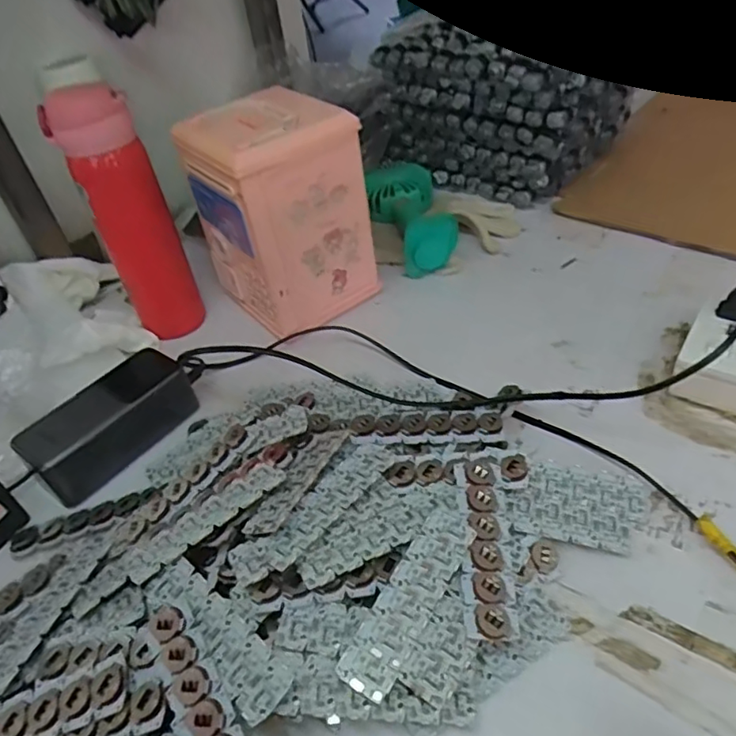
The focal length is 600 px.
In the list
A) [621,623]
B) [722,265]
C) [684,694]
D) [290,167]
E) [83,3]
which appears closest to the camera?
[684,694]

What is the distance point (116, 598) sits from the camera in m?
0.368

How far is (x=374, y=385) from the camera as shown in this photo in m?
0.501

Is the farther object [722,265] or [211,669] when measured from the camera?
[722,265]

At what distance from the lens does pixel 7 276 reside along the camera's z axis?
621 millimetres

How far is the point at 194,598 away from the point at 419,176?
0.548 meters

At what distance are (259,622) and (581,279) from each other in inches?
17.28

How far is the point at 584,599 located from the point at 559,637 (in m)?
0.030

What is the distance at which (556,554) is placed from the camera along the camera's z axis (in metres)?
0.371

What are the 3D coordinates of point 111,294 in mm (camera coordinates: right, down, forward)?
(-295, -85, 688)

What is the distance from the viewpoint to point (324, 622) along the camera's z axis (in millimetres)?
335

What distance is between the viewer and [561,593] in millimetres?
359

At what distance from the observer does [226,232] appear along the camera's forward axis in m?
0.548

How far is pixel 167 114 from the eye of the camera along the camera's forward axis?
770 mm

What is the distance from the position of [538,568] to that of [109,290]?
0.556 m

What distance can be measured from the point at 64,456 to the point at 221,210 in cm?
24.5

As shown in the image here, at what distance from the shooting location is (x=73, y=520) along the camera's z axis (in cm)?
43.6

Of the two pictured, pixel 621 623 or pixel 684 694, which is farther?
pixel 621 623

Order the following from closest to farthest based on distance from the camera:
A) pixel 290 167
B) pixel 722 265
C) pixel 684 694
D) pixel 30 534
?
1. pixel 684 694
2. pixel 30 534
3. pixel 290 167
4. pixel 722 265

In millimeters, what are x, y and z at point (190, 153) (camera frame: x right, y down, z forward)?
(-157, -189, 528)

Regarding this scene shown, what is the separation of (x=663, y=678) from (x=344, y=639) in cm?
17.2

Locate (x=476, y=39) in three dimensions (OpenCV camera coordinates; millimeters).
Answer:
(127, -386, 700)

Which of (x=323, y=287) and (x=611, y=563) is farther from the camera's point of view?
(x=323, y=287)
